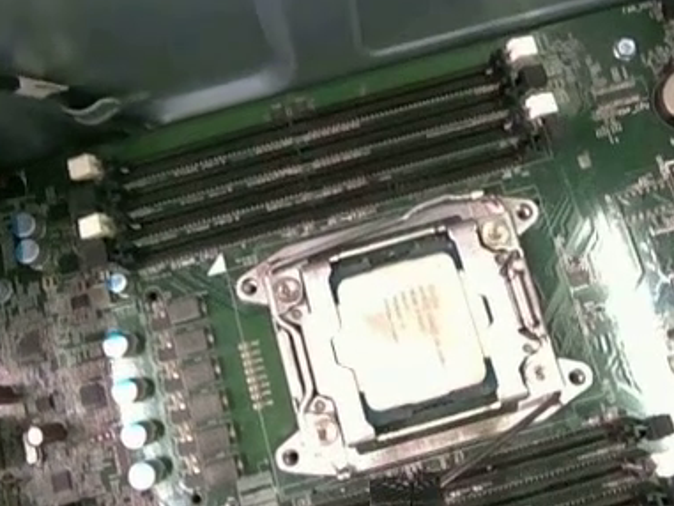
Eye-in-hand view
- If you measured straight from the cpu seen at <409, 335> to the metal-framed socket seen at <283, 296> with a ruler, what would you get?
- Estimated: 0.042 metres.
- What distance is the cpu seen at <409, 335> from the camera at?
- 0.219 metres, roughly.
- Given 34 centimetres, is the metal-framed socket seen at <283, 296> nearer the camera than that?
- Yes
